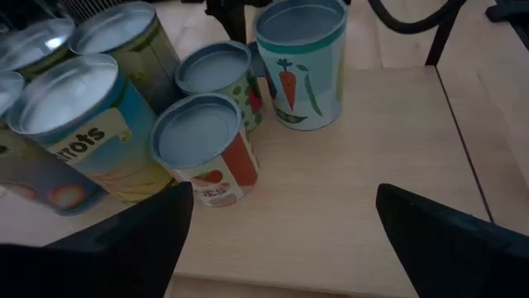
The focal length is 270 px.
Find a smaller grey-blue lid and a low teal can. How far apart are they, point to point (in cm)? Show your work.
Smaller grey-blue lid: at (195, 131), depth ≈ 18.5 cm
Low teal can: at (300, 25), depth ≈ 19.2 cm
Difference across the image ≈ 10.6 cm
Depth difference = 19.2 − 18.5 = 0.7 cm
Distance = √(difference across the image² + depth difference²) = √(10.6² + 0.7²) = 10.6 cm
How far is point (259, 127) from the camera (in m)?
0.244
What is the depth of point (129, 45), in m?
0.182
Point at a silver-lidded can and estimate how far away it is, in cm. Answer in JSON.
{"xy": [124, 33], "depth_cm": 18.9}
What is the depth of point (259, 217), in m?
0.194
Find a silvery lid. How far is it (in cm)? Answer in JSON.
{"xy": [31, 44], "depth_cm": 20.7}
